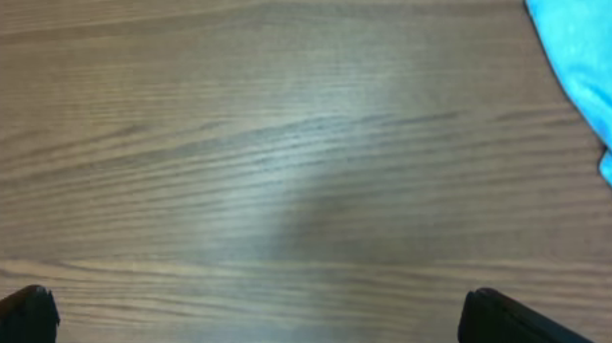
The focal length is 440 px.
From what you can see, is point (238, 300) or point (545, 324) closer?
point (545, 324)

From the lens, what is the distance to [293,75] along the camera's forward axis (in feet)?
1.201

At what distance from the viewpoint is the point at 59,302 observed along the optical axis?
1.218 ft

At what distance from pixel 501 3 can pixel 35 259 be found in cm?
45.5

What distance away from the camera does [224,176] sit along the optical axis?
1.207 ft

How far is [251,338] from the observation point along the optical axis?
367mm

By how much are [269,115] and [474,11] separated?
0.612ft

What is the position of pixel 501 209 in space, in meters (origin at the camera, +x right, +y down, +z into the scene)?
(0.152, 0.030, 0.362)

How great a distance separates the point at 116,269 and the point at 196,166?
116mm

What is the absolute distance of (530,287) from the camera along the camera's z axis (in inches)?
14.25

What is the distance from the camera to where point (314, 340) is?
366 mm

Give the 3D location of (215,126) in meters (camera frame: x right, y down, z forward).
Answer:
(-0.078, -0.039, 0.368)

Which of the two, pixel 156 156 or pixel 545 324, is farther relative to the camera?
pixel 156 156

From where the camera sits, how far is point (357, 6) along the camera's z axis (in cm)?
36.5

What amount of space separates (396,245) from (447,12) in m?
0.194

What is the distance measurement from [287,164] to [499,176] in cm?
16.8

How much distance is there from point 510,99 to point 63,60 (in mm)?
385

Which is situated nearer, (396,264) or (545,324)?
(545,324)

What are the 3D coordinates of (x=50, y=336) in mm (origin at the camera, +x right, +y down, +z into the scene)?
(-55, 36, 89)

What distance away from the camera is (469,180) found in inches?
14.28

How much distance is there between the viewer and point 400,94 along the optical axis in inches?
14.33
